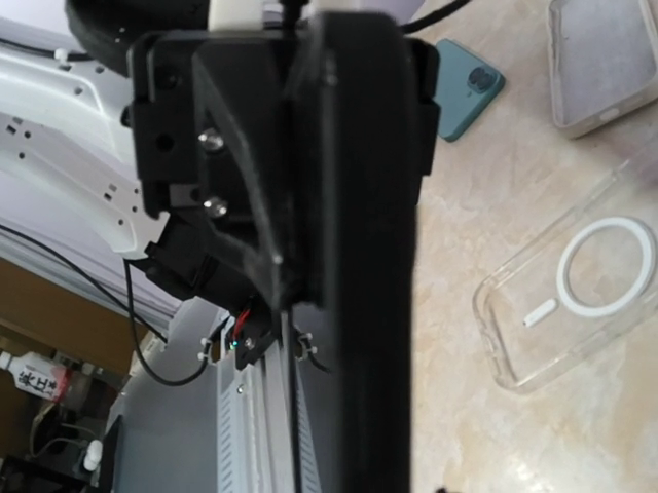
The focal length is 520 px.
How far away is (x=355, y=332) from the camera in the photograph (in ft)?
0.213

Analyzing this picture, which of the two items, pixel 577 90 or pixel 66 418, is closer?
pixel 577 90

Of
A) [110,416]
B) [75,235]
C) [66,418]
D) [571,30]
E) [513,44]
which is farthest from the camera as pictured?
[66,418]

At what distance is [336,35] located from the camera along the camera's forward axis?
0.206ft

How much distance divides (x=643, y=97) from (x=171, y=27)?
0.815ft

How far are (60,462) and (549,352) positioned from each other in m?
3.778

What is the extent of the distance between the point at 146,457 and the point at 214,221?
2.032 feet

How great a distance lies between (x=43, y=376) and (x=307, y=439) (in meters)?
0.733

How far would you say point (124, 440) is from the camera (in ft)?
2.563

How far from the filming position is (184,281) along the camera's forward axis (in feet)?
1.755

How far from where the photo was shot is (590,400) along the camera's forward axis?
0.219 metres

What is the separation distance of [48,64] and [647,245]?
345 mm

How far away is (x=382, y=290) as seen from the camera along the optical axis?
64mm

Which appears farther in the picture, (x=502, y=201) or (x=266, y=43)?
(x=502, y=201)

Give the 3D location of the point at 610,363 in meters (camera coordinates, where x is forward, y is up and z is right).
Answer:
(0.220, -0.053, 0.131)

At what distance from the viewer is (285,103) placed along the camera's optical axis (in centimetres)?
12.2

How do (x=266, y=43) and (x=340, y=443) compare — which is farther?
(x=266, y=43)

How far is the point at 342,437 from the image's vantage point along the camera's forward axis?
6.6 cm

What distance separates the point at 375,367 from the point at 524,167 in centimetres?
30.0

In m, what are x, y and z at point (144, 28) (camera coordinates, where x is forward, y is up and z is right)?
(0.208, 0.094, -0.077)

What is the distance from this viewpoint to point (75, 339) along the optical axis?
63.01 inches

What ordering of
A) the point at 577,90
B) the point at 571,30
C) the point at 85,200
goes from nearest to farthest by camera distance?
1. the point at 577,90
2. the point at 571,30
3. the point at 85,200

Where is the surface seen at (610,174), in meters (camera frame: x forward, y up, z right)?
(0.267, 0.040, 0.158)
